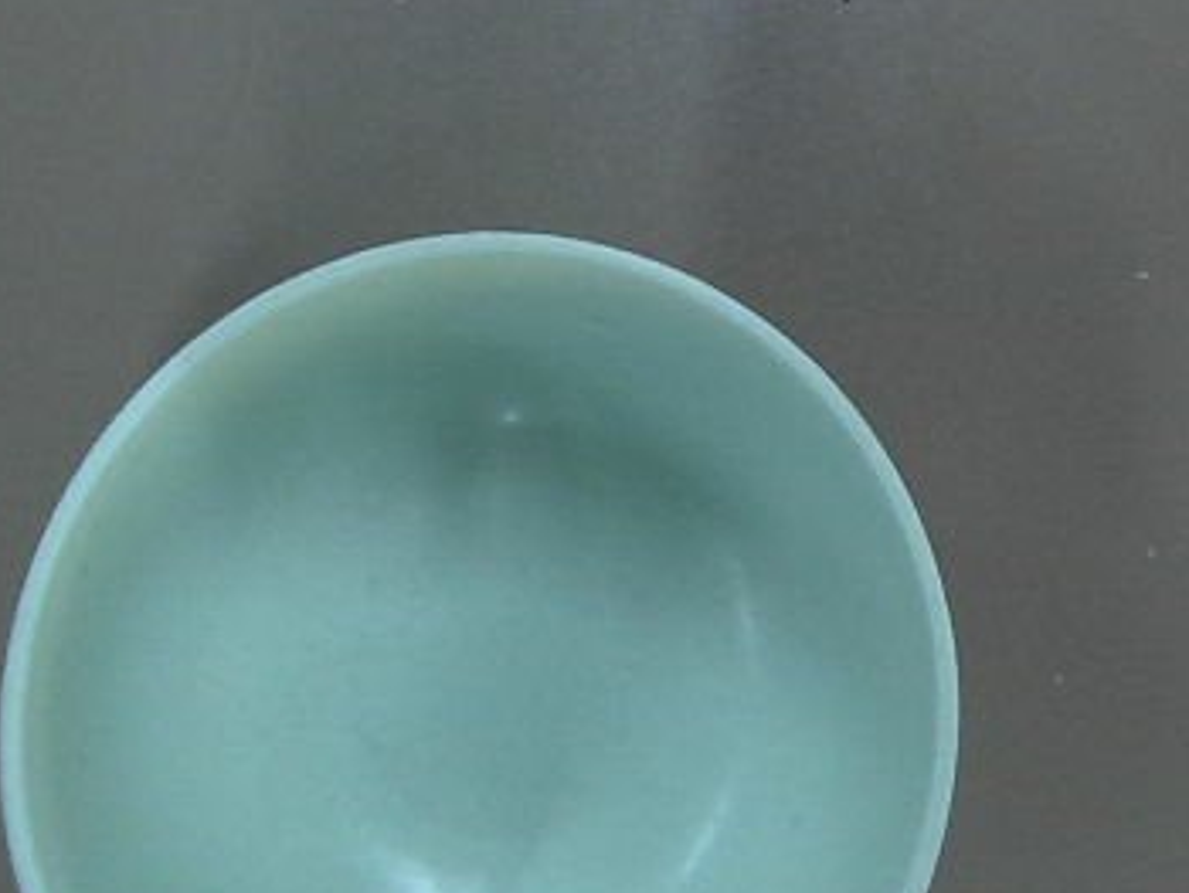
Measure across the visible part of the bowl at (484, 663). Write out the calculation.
Real size ≈ 13.3 cm
Edges: (11, 640), (949, 640)
Size in the image = 949 − 11 = 938 px
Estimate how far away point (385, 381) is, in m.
0.260
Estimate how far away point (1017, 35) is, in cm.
30.5
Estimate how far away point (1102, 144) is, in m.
0.302
